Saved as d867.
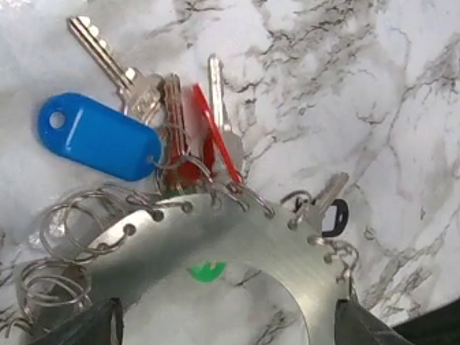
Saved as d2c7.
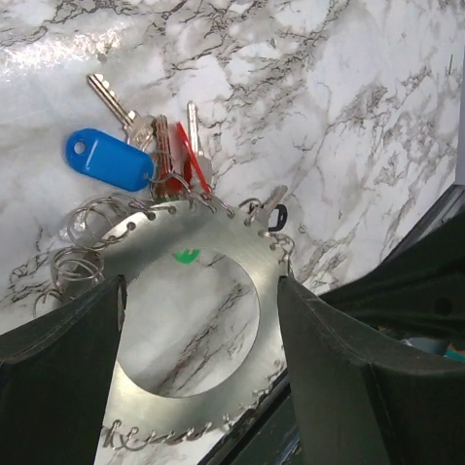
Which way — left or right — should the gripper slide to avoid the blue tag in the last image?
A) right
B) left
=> A
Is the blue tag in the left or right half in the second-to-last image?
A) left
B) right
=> A
